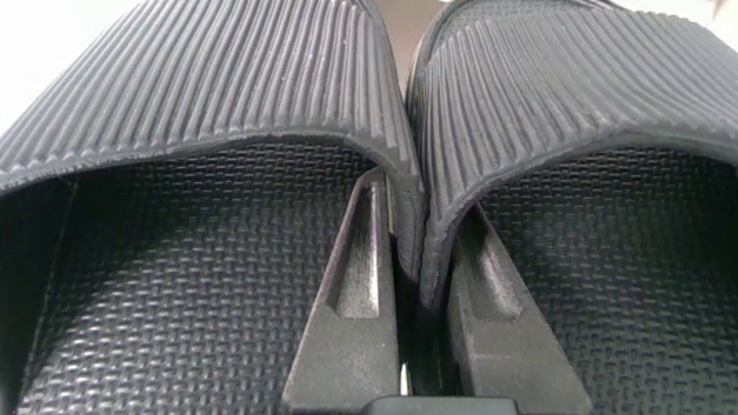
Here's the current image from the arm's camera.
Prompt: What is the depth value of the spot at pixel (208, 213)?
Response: It's about 15 cm away.

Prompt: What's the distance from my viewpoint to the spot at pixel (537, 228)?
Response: Its depth is about 13 cm.

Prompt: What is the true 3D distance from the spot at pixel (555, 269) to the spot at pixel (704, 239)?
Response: Roughly 5 cm.

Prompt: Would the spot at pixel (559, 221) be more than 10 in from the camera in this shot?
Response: no

